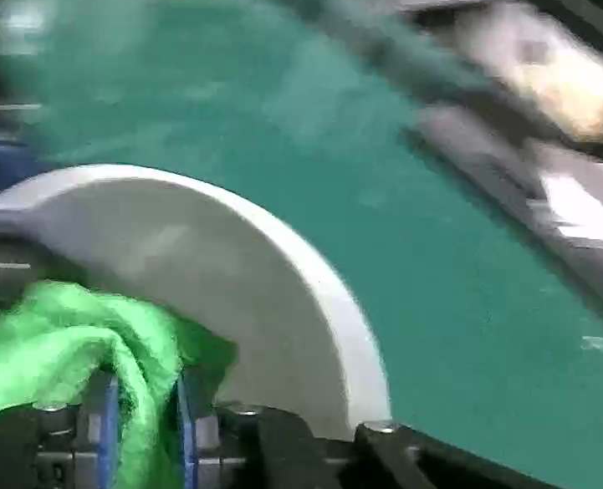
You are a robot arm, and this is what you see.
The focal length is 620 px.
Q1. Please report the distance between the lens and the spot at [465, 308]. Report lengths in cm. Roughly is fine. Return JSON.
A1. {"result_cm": 32}

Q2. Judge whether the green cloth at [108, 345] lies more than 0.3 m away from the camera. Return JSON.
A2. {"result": false}

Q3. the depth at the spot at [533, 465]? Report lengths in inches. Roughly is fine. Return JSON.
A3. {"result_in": 10}

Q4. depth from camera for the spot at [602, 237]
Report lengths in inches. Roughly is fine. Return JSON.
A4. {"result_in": 15}

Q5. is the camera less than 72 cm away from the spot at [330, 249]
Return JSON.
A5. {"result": true}

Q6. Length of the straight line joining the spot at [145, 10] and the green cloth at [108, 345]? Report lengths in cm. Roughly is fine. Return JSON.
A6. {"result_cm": 37}

